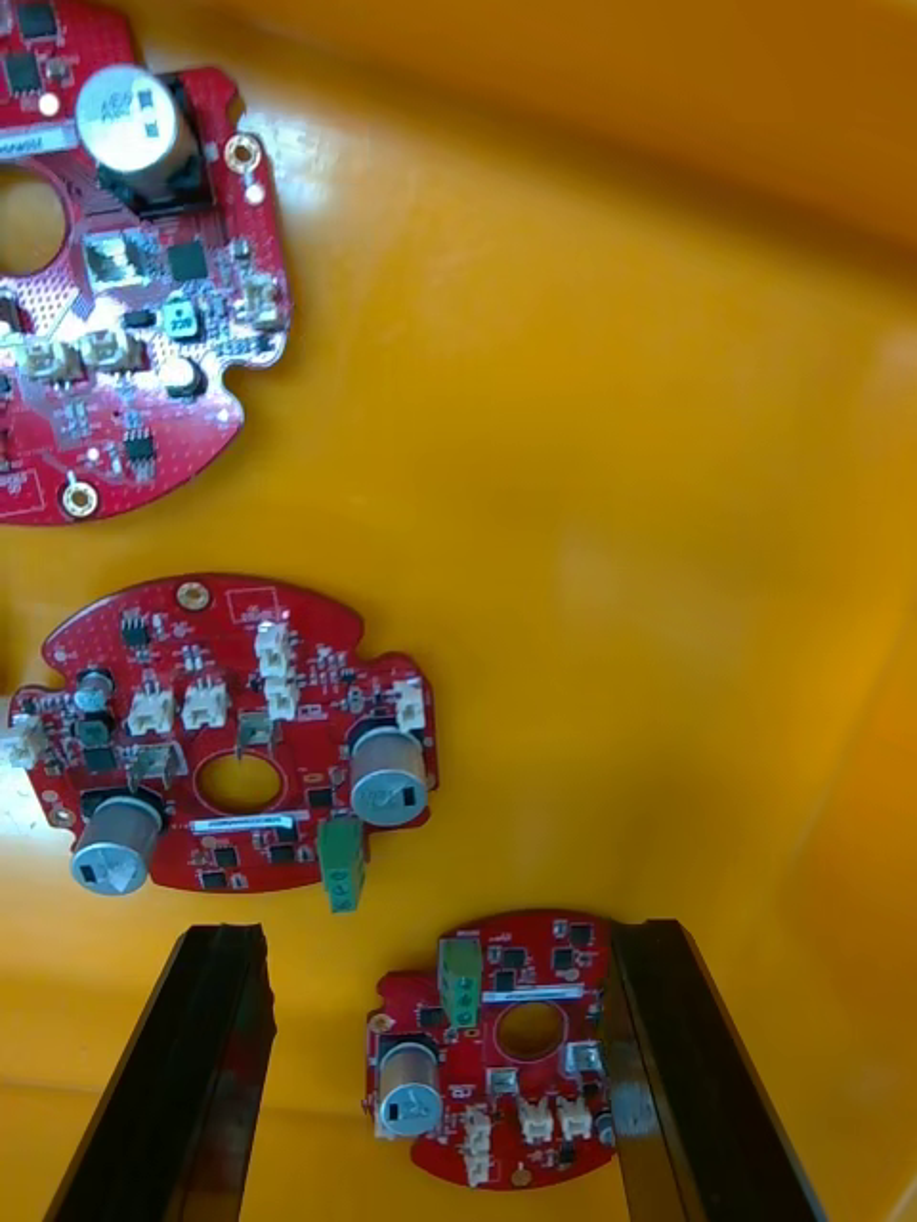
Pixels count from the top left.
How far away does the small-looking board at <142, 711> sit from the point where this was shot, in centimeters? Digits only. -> 15.3
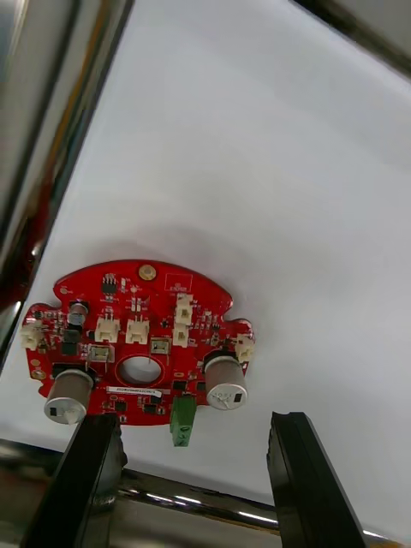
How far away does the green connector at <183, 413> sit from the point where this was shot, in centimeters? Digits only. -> 14.8
